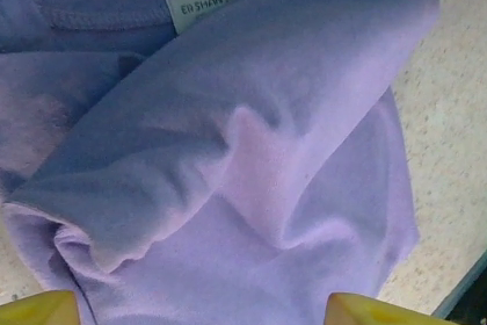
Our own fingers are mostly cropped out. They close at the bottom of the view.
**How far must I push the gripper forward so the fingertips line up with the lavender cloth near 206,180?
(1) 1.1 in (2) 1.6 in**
(2) 1.6 in

